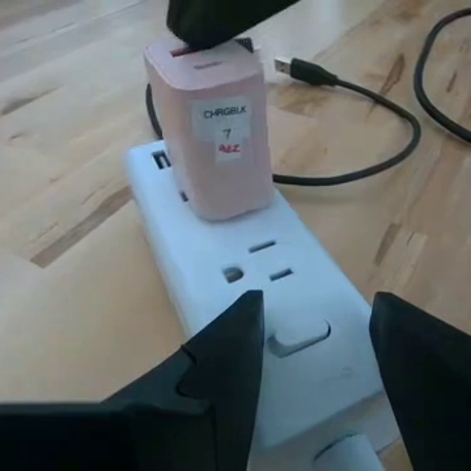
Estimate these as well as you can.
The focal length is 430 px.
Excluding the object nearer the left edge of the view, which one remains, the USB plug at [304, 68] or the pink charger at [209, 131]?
the USB plug
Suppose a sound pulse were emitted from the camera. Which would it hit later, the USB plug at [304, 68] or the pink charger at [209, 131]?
the USB plug
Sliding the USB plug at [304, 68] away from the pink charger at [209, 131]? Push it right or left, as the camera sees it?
right
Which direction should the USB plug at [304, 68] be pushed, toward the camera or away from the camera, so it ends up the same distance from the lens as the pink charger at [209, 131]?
toward the camera
